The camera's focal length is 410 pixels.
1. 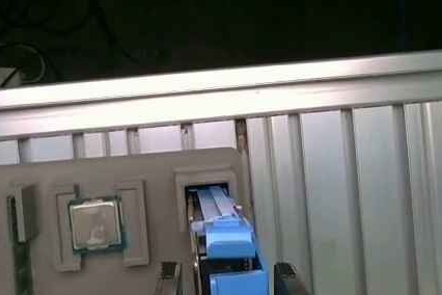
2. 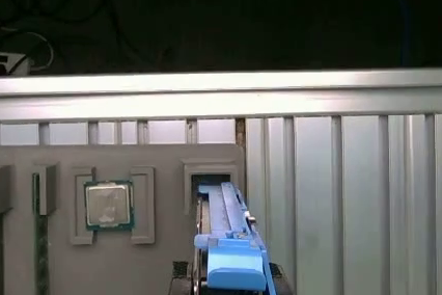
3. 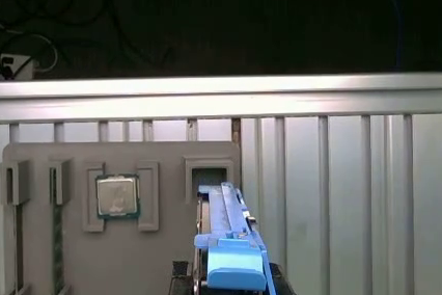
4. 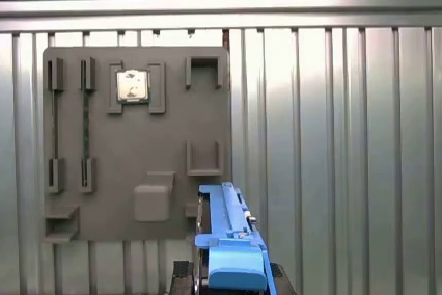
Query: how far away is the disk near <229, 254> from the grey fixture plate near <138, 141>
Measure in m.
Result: 0.341
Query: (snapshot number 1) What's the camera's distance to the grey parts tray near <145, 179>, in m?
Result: 0.290
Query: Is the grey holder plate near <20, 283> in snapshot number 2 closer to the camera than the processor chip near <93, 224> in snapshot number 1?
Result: no
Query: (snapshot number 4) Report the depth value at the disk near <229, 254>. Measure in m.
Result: 0.127
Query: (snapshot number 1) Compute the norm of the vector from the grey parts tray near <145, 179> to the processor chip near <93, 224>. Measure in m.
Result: 0.046
